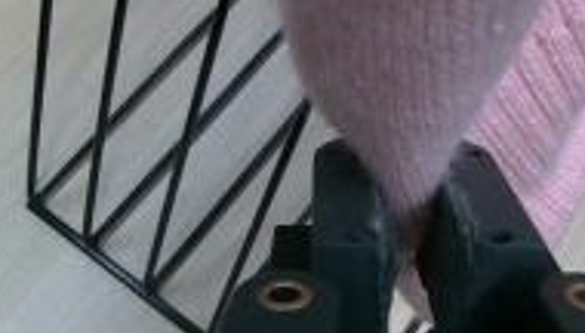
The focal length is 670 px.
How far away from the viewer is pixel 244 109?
0.31 meters

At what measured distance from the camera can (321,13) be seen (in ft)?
0.27

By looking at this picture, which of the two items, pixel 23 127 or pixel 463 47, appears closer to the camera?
pixel 463 47

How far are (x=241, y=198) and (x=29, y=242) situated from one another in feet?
0.29

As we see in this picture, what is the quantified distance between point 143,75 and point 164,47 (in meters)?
0.02

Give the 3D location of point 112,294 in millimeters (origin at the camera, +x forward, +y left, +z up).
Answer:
(274, 72, -51)

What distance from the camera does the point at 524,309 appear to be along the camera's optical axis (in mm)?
76

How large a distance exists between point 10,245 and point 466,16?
0.823 ft

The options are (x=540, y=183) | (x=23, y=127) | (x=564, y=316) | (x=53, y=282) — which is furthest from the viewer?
(x=23, y=127)

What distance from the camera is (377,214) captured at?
89 millimetres

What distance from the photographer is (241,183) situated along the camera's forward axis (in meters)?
0.29

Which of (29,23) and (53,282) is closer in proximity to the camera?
(53,282)

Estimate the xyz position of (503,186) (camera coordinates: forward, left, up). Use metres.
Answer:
(0.092, -0.030, -0.003)

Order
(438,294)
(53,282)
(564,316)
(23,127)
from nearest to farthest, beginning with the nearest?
(564,316) → (438,294) → (53,282) → (23,127)

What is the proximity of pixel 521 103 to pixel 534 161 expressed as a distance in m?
0.03

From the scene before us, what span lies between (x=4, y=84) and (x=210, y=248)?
0.12m

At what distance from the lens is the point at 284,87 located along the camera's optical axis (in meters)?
0.31

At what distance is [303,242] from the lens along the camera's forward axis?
0.305 feet

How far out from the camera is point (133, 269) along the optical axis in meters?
0.28

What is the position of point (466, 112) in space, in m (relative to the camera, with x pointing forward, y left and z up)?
(0.085, -0.023, 0.007)

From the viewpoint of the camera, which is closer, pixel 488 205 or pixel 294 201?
pixel 488 205

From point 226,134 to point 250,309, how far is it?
0.767ft

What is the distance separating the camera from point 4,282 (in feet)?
0.90
